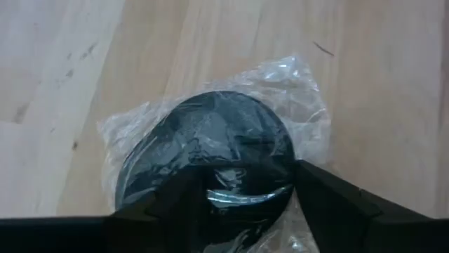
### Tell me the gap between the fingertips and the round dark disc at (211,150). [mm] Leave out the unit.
20

